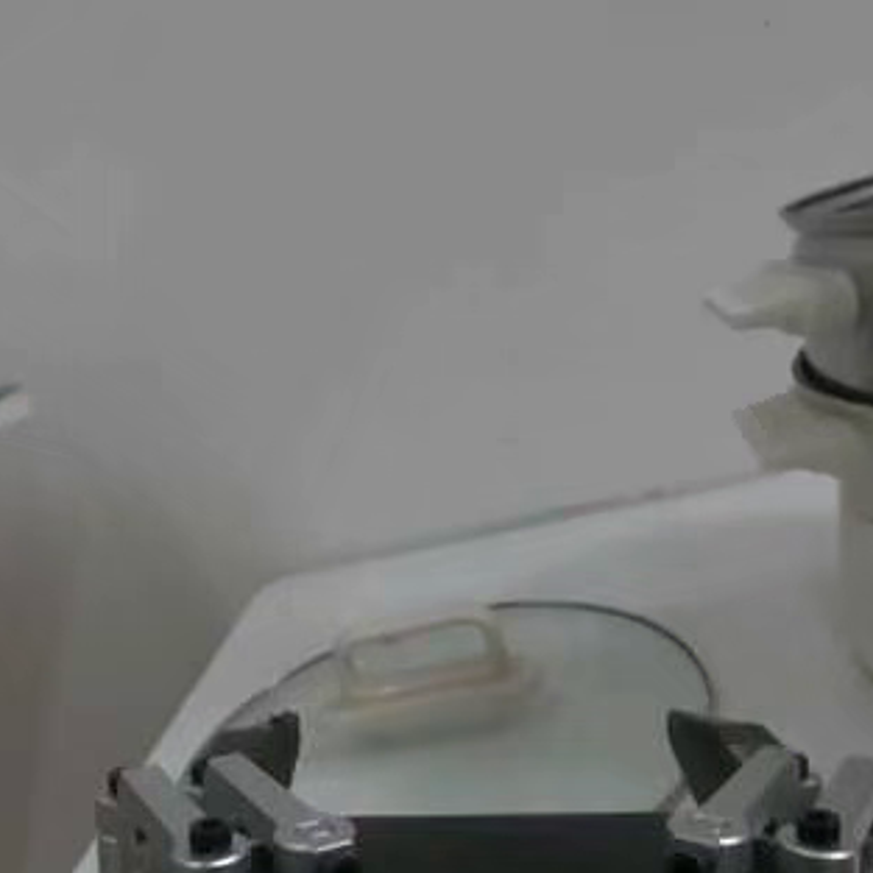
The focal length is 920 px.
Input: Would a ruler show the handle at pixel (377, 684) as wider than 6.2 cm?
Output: Nope
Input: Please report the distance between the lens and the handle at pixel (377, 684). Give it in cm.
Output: 47.0 cm, roughly.
